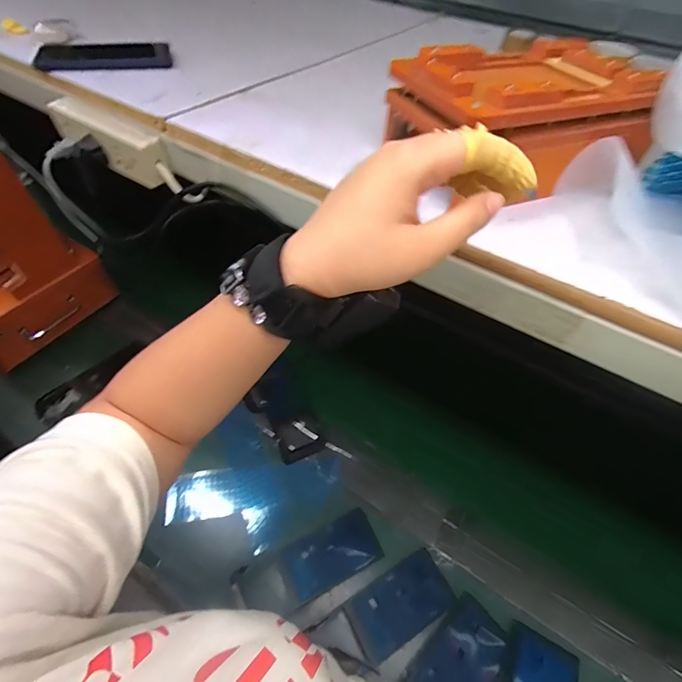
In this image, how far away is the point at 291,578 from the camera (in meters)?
0.537

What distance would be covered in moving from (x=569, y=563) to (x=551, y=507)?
0.076m

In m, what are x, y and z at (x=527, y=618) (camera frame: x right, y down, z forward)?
(0.264, 0.393, 0.528)

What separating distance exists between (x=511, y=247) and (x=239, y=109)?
0.346m

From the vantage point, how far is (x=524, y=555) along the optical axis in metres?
0.573

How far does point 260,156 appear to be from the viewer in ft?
1.228

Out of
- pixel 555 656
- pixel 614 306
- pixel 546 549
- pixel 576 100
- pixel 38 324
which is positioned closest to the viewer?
pixel 614 306

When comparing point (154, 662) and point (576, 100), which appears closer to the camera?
point (154, 662)

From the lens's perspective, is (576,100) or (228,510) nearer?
(576,100)

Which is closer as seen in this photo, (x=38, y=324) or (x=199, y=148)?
(x=199, y=148)

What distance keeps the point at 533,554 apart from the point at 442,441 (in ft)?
0.685

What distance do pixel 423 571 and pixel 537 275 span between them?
468 millimetres

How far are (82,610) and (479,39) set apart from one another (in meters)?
1.049

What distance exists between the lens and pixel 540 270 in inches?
11.35

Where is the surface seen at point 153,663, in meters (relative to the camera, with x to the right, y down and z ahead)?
(-0.086, 0.148, 0.170)

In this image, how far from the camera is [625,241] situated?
306 mm

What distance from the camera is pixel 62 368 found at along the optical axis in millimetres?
784

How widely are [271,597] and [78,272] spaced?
667mm

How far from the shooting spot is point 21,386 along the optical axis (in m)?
0.790

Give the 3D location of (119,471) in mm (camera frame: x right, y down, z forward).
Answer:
(-135, 80, 227)

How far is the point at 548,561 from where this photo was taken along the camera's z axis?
559 millimetres

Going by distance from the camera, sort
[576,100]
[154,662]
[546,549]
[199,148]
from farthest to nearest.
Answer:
[546,549] → [199,148] → [576,100] → [154,662]

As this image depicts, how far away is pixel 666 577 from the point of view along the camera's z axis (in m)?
0.513
